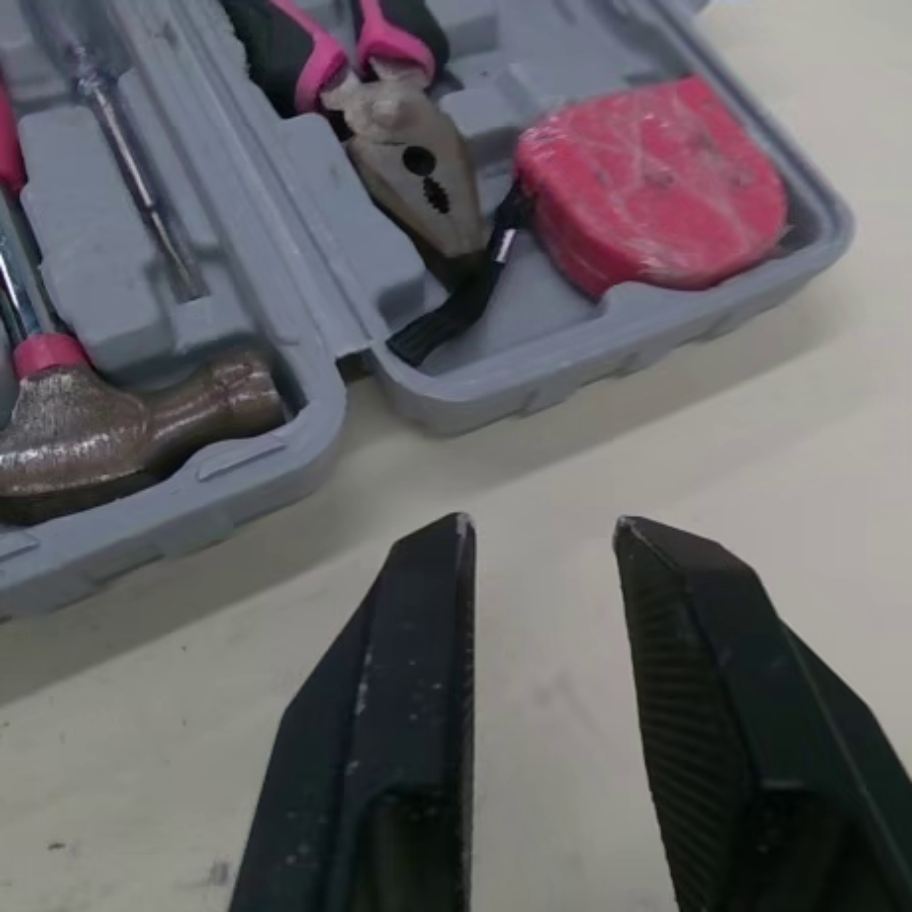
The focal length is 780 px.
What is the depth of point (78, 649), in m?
0.138
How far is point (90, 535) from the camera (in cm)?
12.3
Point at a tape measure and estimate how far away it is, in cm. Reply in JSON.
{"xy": [657, 179], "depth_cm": 17.4}
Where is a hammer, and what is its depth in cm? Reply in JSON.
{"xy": [74, 446], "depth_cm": 13.0}
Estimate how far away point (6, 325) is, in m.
0.144
